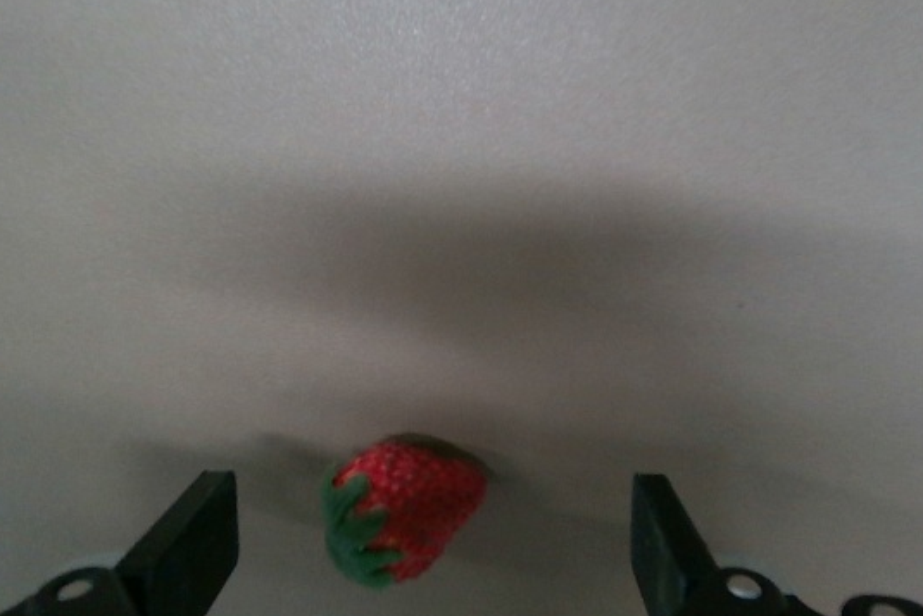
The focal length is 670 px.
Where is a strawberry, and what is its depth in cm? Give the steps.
Pixel: (397, 502)
Edge pixels: (340, 569), (442, 441)
Span in pixels = √((442 − 340)² + (569 − 441)²) = 164 px
Actual span ≈ 3.7 cm
Distance = focal length × actual span ÷ span in pixels = 670 × 3.7 ÷ 164 = 15.1 cm
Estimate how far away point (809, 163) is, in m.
0.15
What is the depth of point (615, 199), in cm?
15.7
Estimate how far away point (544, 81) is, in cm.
15.3
